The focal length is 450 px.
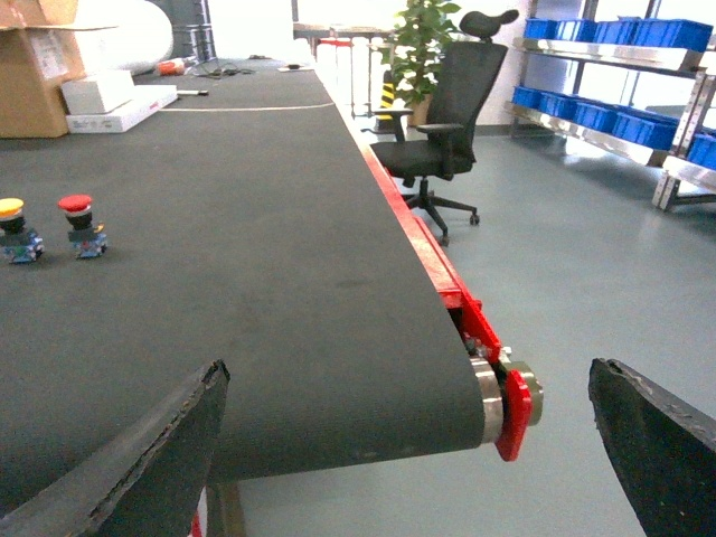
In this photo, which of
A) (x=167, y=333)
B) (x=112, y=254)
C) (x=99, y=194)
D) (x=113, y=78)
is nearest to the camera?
(x=167, y=333)

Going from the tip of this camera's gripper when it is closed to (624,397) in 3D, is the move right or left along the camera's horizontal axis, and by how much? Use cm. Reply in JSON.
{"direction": "right", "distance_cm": 4.2}

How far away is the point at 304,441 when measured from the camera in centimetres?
39.2

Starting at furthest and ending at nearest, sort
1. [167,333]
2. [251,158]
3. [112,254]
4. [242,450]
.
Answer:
[251,158] → [112,254] → [167,333] → [242,450]

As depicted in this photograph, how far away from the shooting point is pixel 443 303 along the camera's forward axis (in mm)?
522

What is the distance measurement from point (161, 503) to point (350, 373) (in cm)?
35.3

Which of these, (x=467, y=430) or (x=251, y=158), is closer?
(x=467, y=430)

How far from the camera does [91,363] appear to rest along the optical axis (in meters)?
0.429

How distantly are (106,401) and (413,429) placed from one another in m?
0.271

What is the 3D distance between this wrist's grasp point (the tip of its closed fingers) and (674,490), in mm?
52

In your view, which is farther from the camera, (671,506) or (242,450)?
(242,450)

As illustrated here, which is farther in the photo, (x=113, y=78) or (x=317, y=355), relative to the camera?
(x=113, y=78)

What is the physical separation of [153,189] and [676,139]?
117.38 inches

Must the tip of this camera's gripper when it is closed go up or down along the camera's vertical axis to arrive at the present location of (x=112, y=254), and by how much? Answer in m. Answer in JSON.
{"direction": "up", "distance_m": 0.055}

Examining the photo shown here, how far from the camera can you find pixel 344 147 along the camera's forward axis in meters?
1.101

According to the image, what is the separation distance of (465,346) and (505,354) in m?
0.054

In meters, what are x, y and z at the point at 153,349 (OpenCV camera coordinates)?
(-0.210, 0.071, 0.445)

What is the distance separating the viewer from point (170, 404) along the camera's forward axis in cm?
8.3

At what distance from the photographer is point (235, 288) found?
1.785 feet

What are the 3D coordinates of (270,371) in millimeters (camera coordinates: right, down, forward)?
(-89, 88, 422)

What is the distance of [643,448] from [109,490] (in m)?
0.089

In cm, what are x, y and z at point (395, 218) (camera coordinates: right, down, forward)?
(4.9, -9.7, 74.0)

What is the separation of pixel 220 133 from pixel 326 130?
0.281 metres

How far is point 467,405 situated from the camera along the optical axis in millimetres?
417

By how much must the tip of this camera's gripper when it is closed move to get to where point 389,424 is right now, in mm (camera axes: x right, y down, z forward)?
(13, 109, 303)

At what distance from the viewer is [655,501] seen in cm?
8.2

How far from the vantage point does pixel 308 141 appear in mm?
1137
